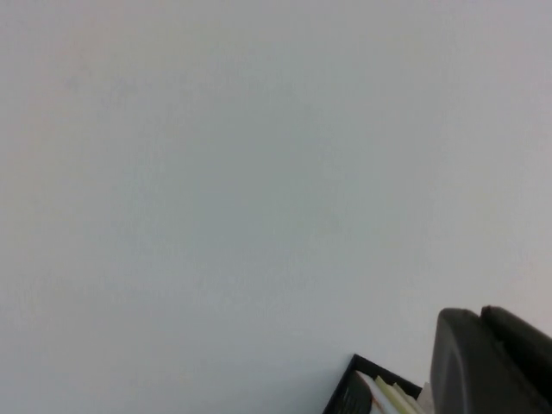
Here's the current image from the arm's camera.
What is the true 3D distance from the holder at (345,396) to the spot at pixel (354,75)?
0.352 metres
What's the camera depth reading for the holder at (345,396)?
0.590 metres
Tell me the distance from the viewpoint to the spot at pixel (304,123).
0.558 metres
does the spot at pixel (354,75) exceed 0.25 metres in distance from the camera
yep
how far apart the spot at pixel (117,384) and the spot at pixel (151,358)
0.044 metres
